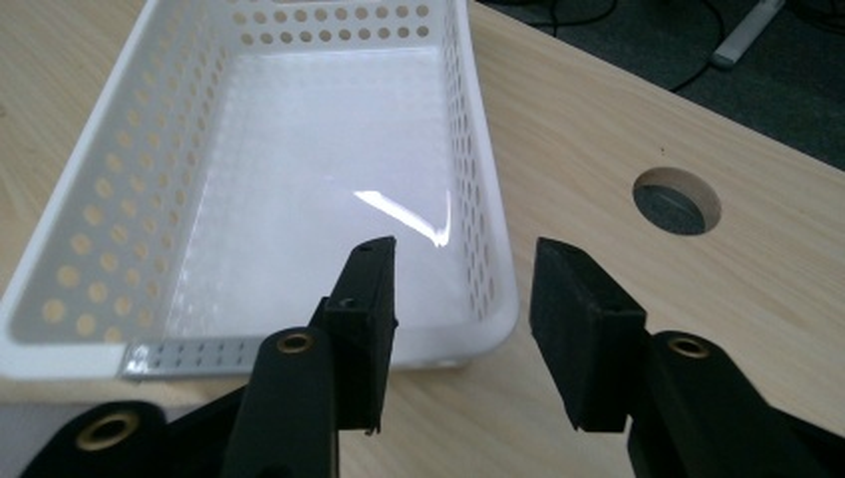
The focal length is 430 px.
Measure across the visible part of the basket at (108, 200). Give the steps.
Actual size ~ 17.8 cm
Edge pixels: (55, 191), (498, 183)
Apparent size = sqrt((498 - 55)**2 + (191 - 183)**2) = 443 px
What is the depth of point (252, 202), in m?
0.258
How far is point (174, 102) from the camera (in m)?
0.248
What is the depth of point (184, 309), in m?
0.224
